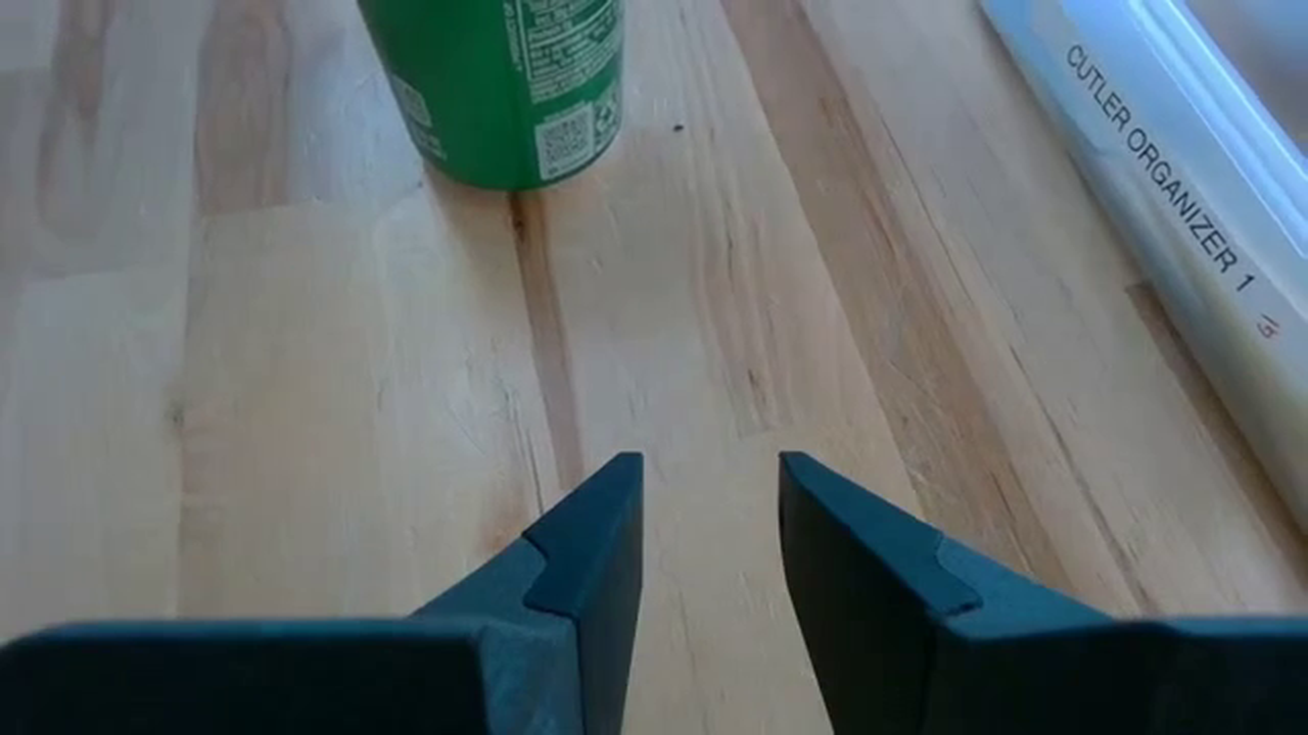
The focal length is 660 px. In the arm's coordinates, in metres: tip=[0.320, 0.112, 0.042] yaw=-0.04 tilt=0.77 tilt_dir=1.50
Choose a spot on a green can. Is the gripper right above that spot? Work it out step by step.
Green can: pixel (501, 64)
Where the gripper would land: (691, 536)
Error right in the image ≈ -0.045 m
Error up in the image ≈ 0.096 m
Image right, in the arm's axes = (cos(yaw), sin(yaw)) = (cos(-0.04), sin(-0.04)) = (0.999, -0.040)
Image up, in the arm's axes = (-sin(yaw), cos(yaw)) = (0.040, 0.999)
Move = error right × image right + error up × image up = -0.045 × (0.999, -0.040) + 0.096 × (0.040, 0.999) = (-0.041, 0.098) m
New position = tip + move = (0.320, 0.112) + (-0.041, 0.098) = (0.279, 0.210) m
Distance to move = √((-0.041)² + 0.098²) = 0.106 m
Lined up (within 0.02 m)? 0.106 ≥ 0.02, so no
